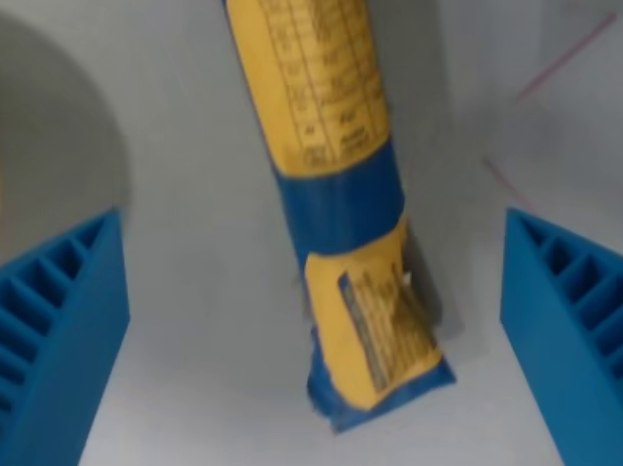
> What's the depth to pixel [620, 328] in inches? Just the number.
4.8
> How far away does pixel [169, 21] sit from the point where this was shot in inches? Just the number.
9.9
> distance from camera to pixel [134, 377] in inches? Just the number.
11.6
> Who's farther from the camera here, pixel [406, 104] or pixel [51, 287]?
pixel [406, 104]
